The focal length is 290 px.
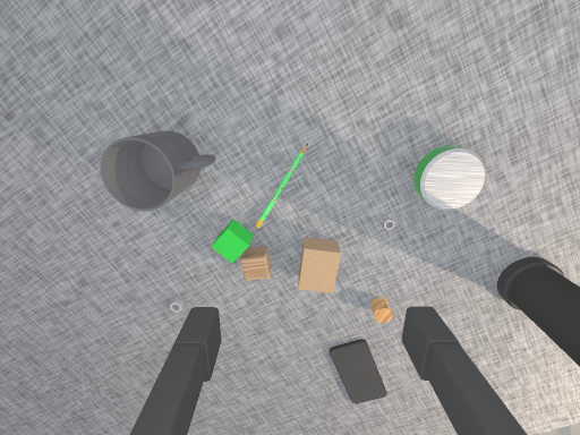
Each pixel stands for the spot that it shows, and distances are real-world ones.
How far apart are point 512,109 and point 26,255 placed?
2.554 ft

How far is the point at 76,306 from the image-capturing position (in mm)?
534

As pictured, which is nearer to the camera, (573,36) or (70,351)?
(573,36)

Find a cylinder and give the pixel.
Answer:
(381, 309)

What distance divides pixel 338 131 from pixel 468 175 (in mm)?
180

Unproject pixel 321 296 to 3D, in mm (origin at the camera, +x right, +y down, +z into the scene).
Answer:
(54, 135, 504)

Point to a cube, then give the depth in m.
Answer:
(256, 263), 0.443 m

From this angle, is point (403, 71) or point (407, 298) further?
point (407, 298)

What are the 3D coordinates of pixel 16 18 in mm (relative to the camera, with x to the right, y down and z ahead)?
(-348, -253, 374)

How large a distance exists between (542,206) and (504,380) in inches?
13.67

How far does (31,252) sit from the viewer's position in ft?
1.629

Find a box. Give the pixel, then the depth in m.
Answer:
(318,265), 0.436 m

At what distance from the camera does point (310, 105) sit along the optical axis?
0.396 meters

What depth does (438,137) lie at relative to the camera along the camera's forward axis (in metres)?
0.404

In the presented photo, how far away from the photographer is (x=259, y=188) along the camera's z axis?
1.445ft

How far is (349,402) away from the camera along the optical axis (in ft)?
1.945

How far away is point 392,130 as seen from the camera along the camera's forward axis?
15.88 inches

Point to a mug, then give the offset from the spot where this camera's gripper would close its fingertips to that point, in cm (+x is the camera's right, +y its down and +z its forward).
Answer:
(147,169), offset (-21.8, -11.2, 32.0)

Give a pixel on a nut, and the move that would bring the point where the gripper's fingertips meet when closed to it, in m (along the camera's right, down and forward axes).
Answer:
(391, 225), offset (0.146, -0.028, 0.335)

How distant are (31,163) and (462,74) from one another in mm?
622

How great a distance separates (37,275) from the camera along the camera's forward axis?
0.513 metres

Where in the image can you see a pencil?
(281, 187)
